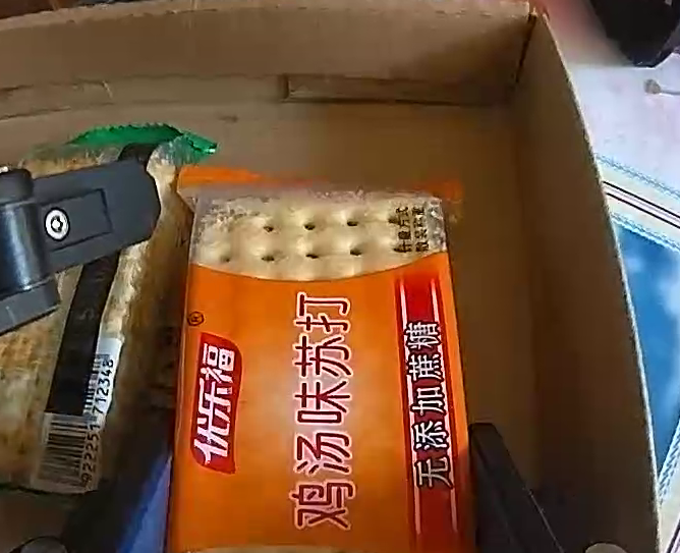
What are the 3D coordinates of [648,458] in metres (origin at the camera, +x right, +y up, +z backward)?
(0.052, -0.030, -0.092)

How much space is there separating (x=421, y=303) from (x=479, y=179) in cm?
5.7

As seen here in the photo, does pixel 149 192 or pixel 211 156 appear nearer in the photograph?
pixel 149 192

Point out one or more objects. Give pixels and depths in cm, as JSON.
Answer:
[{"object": "cardboard box", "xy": [574, 201], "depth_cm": 13.0}, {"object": "orange cracker packet", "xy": [320, 384], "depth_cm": 11.4}]

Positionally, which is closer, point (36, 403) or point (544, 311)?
point (36, 403)

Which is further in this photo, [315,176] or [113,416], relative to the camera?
[315,176]

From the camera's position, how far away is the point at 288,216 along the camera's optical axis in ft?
0.45

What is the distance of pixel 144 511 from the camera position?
0.09 m

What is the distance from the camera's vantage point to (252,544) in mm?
96

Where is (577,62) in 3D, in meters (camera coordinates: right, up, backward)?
(0.086, 0.077, -0.205)

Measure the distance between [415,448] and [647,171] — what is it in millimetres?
125

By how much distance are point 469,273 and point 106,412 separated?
9.0 centimetres

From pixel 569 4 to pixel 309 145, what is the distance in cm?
13.3

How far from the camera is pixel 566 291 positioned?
130 mm

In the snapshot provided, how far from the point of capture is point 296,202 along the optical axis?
13.9 centimetres

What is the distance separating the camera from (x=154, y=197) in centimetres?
13.1

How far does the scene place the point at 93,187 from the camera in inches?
4.45

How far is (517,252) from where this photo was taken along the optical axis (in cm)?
15.3
